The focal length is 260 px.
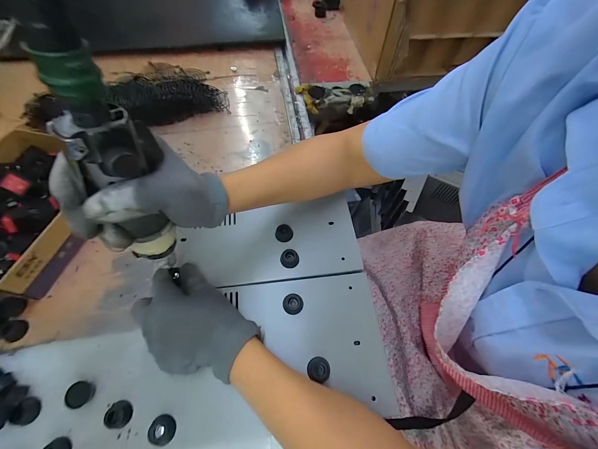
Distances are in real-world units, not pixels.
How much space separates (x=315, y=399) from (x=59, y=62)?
11.55 inches

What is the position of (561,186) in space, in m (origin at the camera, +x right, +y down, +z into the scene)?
(0.154, -0.022, 0.151)

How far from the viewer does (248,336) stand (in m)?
0.257

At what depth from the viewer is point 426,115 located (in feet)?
0.788

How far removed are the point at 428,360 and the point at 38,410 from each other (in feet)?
1.586

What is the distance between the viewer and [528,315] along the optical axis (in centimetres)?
18.9

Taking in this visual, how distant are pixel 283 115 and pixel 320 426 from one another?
18.80 inches

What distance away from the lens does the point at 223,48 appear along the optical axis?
1.890 ft

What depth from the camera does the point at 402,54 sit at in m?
0.513

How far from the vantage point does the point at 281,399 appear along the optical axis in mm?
239

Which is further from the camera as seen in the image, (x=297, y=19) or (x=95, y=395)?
(x=297, y=19)

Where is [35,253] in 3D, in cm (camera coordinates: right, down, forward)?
(-31.1, 3.4, 30.6)

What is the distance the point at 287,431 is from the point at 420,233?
0.372 metres

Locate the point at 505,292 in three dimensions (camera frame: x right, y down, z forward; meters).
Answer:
(0.164, 0.054, 0.206)

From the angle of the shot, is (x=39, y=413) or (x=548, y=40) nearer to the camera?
(x=548, y=40)

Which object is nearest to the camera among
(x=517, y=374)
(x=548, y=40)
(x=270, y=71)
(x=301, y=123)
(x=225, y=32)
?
(x=548, y=40)

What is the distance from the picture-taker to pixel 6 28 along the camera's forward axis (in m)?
0.575

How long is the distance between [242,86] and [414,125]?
416 mm

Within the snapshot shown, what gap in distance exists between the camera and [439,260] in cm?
42.0

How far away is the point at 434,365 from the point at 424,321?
0.062 m

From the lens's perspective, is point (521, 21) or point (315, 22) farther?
point (315, 22)

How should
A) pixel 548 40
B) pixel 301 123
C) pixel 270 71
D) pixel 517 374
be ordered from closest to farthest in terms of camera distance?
pixel 548 40, pixel 517 374, pixel 301 123, pixel 270 71

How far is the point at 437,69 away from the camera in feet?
1.882
